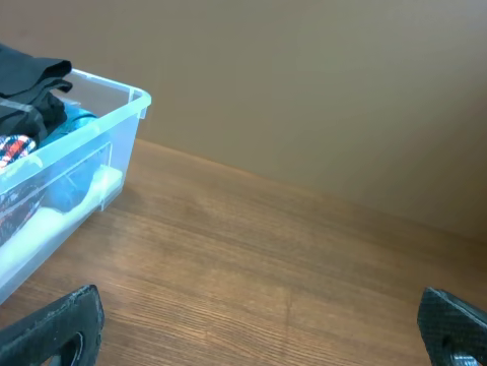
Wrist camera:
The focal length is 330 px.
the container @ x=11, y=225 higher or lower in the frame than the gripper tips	higher
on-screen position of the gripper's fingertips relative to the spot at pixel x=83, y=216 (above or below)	below
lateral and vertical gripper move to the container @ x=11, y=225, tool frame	193mm to the left and 59mm down
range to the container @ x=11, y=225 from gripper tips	243mm
